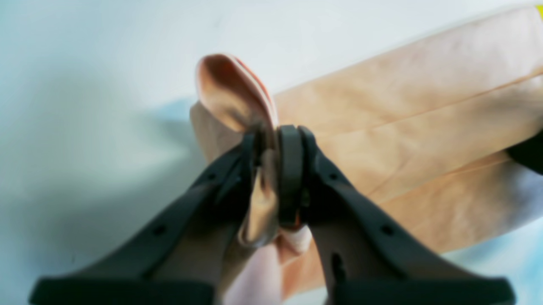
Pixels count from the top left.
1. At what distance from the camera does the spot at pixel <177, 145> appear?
~8.1 inches
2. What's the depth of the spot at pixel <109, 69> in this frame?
~8.3 inches
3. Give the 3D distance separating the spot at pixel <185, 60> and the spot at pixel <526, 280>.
~14.0 inches
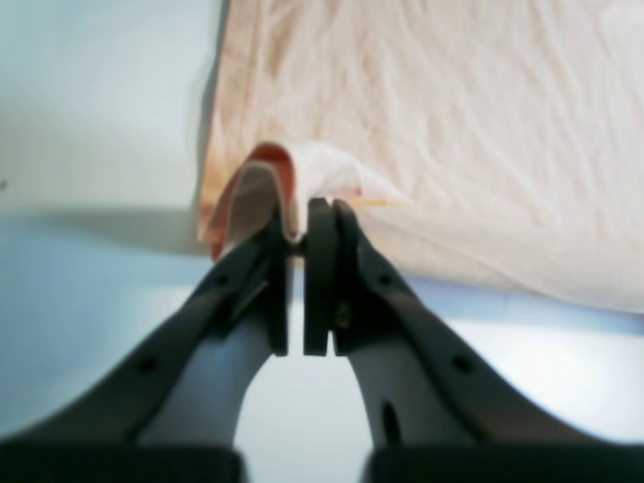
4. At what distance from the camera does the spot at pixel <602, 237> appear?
~11.0 inches
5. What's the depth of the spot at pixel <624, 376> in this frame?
~10.1 inches
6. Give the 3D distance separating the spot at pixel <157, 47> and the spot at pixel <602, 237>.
~12.6 inches
